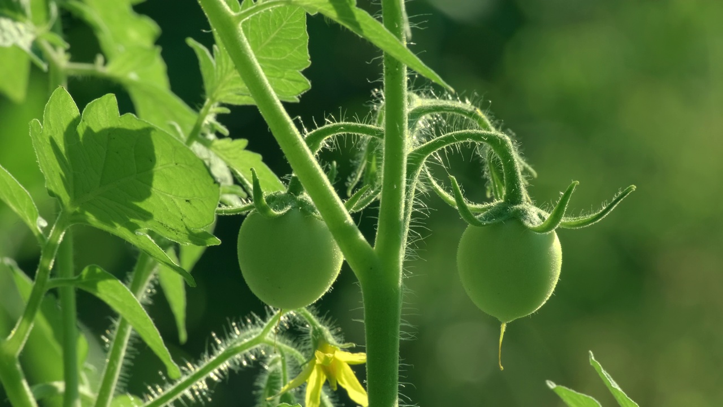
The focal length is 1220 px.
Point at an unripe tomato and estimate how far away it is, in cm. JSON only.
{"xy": [508, 268], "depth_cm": 18.8}
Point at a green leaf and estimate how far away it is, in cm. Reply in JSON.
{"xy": [124, 176], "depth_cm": 17.6}
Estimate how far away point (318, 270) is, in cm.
18.8
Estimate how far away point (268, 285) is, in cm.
18.8
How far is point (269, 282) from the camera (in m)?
0.188
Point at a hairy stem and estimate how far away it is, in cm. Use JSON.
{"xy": [214, 366], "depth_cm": 21.5}
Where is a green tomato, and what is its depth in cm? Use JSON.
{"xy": [288, 259], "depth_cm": 18.7}
